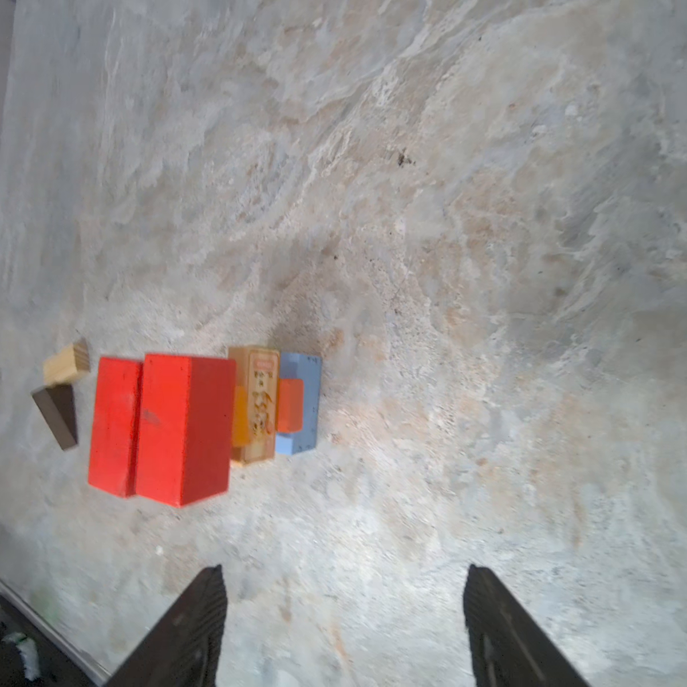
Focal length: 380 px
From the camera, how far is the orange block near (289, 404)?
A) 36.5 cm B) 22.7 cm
B)
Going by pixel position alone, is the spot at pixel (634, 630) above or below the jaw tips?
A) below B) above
A)
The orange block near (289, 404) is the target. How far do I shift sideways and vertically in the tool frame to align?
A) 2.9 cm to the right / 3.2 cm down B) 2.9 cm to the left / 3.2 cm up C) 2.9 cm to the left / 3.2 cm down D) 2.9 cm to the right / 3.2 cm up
C)
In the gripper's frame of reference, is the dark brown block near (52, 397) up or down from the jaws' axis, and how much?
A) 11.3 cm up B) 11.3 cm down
B)
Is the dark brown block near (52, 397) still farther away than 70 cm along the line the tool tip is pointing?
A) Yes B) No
B)
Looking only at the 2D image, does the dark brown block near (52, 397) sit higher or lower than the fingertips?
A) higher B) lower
A)
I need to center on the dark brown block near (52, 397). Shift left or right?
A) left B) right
A)
